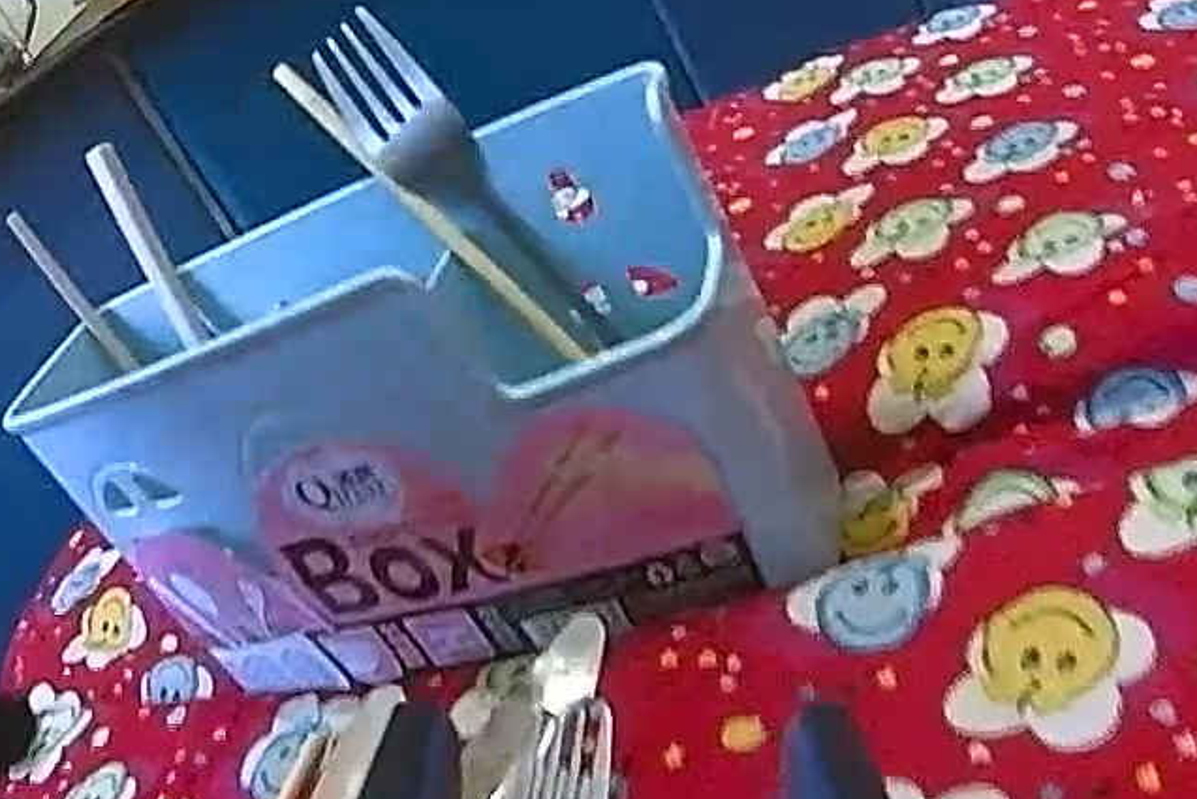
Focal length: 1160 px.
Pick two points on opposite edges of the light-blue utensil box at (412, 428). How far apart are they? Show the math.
Physical span ~ 12.6 cm
Opposite edges: (314, 203), (510, 653)
Apparent span = sqrt((510 - 314)**2 + (653 - 203)**2) = 491 px
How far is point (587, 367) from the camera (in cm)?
23.2
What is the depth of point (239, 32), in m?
0.819
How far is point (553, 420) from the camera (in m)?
0.240
